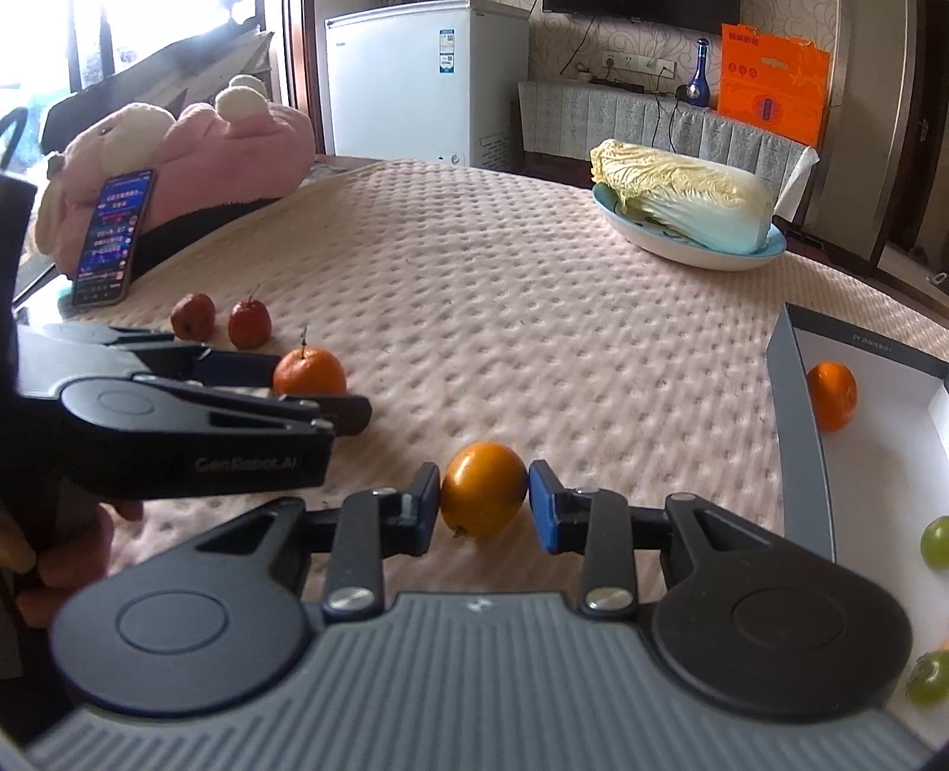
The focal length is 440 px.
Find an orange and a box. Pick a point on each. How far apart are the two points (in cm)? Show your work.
Orange: at (486, 480), depth ≈ 13.3 cm
Box: at (772, 86), depth ≈ 106.0 cm
Gap across the image ≈ 143.7 cm
Depth gap = 106.0 − 13.3 = 92.7 cm
Distance = √(gap across the image² + depth gap²) = √(143.7² + 92.7²) = 171.0 cm
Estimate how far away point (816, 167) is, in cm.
137.3
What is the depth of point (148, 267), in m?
0.361
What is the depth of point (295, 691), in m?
0.036
